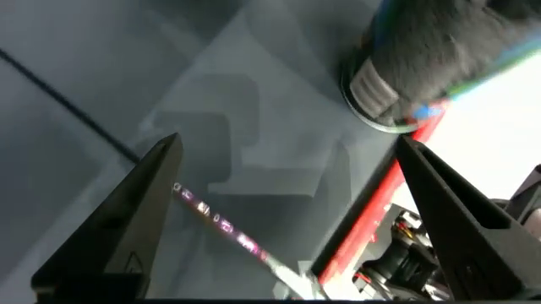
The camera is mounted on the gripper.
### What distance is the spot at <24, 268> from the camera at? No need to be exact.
Approximately 17 centimetres

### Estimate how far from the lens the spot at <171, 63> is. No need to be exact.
Approximately 19 centimetres

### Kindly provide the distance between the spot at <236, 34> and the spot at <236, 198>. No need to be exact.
Approximately 12 centimetres

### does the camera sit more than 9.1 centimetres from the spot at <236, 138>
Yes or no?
Yes

